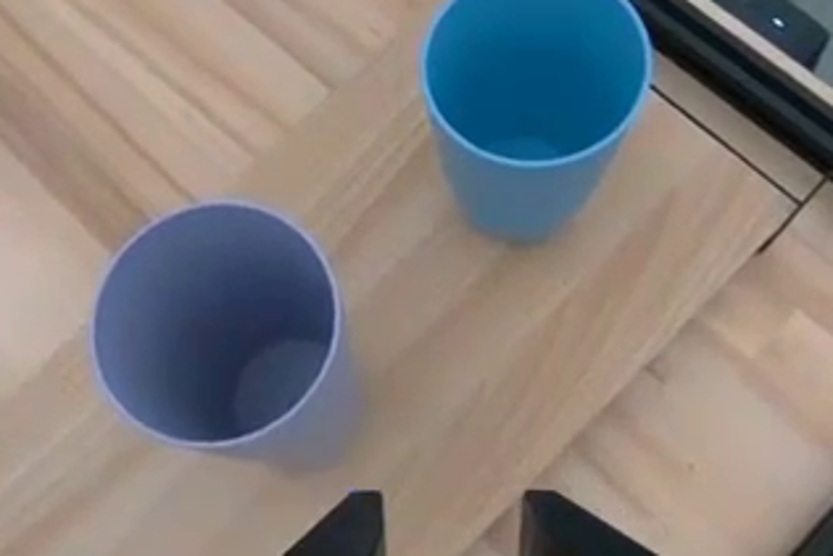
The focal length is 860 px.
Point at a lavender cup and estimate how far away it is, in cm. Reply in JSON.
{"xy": [222, 362], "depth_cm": 35.9}
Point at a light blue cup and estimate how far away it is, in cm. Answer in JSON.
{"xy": [539, 54], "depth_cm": 33.7}
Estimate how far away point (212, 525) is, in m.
0.370
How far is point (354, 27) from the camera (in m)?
0.469
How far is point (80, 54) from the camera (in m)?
0.481
